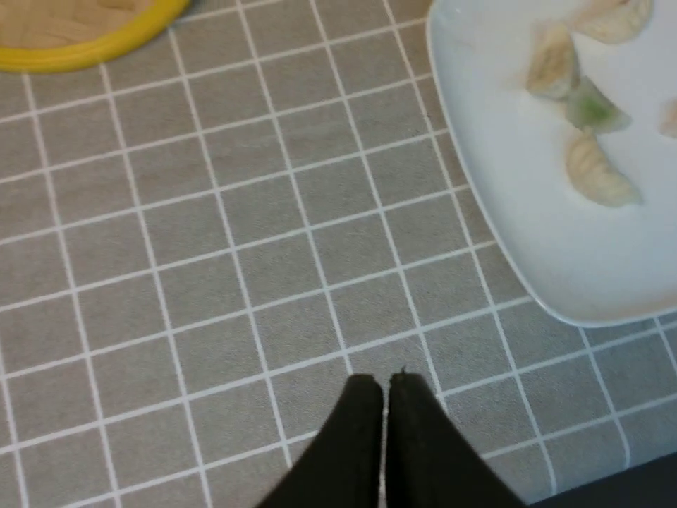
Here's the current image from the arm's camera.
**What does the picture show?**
A dark gripper above a checked surface, with a white dish holding small dumpling-like pieces on the right and part of a yellow-rimmed object at the top left.

**Let me know the depth of point (x=303, y=485).**
~7.8 centimetres

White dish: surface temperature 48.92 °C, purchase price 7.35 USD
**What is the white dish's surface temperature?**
48.92 °C

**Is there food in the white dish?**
Yes, it looks like dumplings.

**How far from the camera would you say the grey checked tablecloth at (x=202, y=247) is?**
~39.5 centimetres

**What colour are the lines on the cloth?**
White

